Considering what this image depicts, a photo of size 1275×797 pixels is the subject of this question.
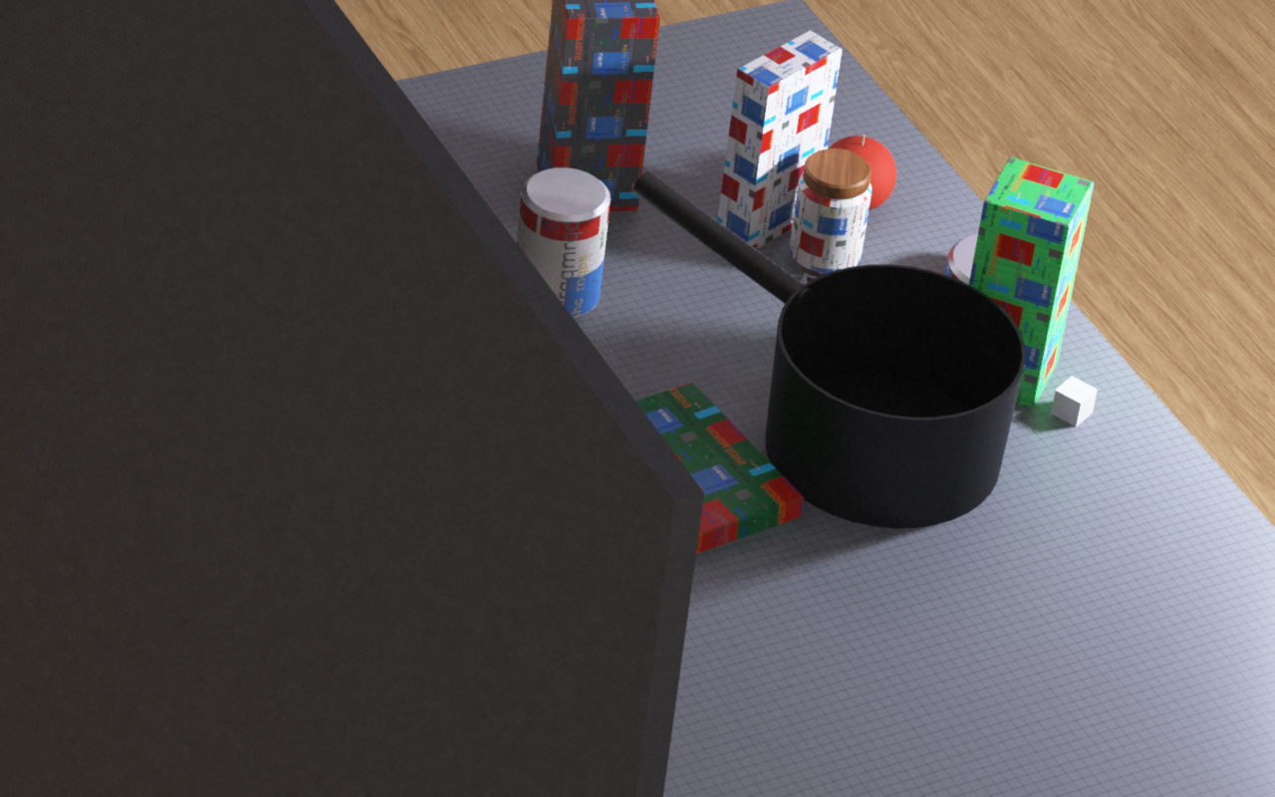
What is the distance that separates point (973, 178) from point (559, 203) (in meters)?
1.75

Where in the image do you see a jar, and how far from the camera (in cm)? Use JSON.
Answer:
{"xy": [831, 210], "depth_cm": 350.9}

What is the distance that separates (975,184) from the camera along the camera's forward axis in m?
5.08

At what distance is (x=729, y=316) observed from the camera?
350.1 centimetres

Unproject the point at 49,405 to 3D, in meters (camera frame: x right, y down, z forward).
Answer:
(-0.510, 0.006, 3.589)

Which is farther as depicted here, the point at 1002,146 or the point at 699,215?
the point at 1002,146

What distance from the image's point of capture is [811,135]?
3.55 meters

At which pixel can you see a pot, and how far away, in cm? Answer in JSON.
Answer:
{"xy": [882, 367], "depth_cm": 344.6}

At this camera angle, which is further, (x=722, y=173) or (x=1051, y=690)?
(x=722, y=173)

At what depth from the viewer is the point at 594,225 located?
341.9 centimetres

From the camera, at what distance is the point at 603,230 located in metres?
3.44

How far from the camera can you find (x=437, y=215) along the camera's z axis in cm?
267.9

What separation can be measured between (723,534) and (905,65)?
6.878ft

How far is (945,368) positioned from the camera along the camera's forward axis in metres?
3.43

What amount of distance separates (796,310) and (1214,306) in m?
1.68

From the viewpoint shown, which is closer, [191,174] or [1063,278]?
[191,174]

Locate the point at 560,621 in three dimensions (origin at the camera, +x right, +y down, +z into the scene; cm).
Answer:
(-4.9, 14.2, 264.3)

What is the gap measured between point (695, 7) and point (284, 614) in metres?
2.32

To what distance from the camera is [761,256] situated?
11.041 ft
